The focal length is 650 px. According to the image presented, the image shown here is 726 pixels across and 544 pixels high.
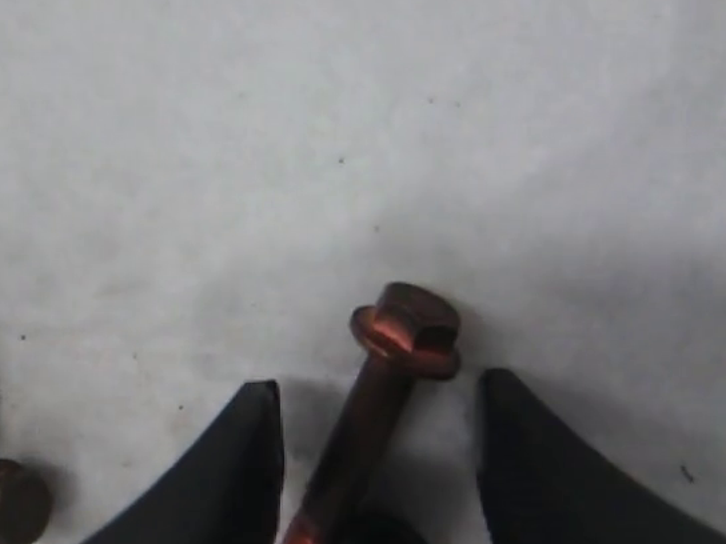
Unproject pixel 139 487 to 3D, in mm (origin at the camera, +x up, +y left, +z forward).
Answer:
(-43, 45, 138)

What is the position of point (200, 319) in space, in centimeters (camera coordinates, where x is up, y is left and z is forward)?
(-0.9, 3.2, 13.1)

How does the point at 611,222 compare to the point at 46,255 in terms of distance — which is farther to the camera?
the point at 46,255

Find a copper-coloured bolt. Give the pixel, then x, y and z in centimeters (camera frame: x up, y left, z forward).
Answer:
(407, 331), at (-1.0, -0.8, 11.1)

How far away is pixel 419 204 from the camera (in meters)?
0.120

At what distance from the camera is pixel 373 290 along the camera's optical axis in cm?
12.3

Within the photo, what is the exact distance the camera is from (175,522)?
7.7 cm

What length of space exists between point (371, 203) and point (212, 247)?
33 mm

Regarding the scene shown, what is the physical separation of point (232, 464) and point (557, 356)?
6.1 cm

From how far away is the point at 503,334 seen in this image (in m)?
0.120

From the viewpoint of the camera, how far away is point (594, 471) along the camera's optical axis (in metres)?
0.086

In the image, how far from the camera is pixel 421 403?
0.408ft

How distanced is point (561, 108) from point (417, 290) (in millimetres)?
41

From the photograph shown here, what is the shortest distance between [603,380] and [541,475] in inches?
1.53

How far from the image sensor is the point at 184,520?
0.077m

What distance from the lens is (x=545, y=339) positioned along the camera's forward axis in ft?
0.389
